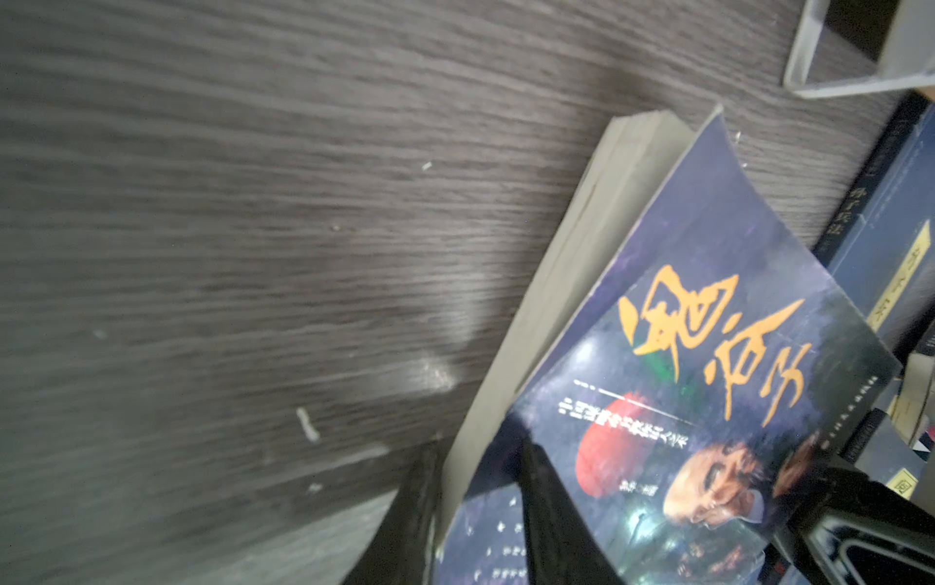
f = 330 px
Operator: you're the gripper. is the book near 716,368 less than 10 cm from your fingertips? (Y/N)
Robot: Y
